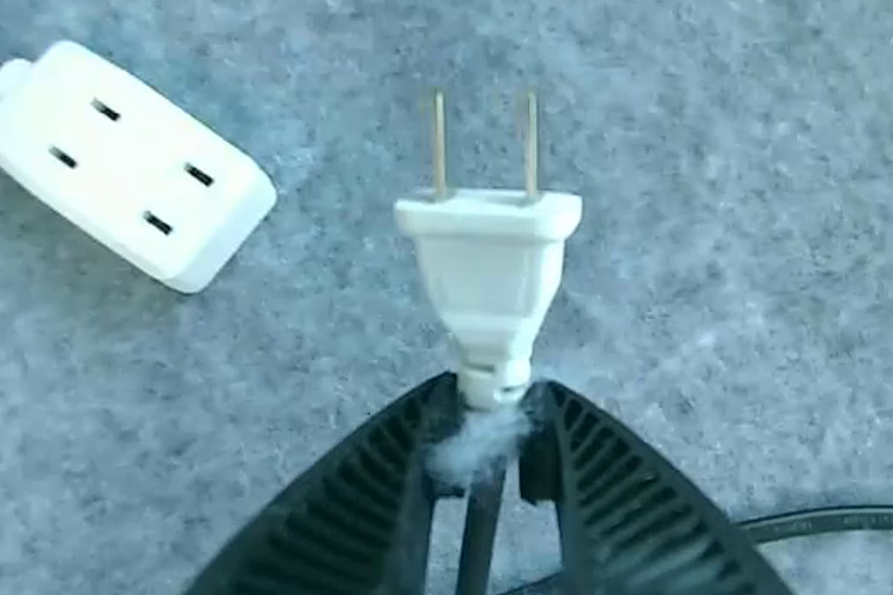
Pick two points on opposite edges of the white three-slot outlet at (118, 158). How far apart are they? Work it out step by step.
Real size ~ 2.9 cm
Endpoints: (74, 222), (162, 96)
Size in pixels = sqrt((162 - 74)**2 + (222 - 96)**2) = 154 px
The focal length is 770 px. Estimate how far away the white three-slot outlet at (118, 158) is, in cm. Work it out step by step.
Depth = focal length * real size / size in pixels = 770 * 2.9 / 154 = 14.5 cm
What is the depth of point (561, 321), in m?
0.170
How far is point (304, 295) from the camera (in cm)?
16.6
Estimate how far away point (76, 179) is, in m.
0.147
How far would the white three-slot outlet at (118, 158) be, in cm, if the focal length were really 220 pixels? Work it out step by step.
Depth = focal length * real size / size in pixels = 220 * 2.9 / 154 = 4.1 cm
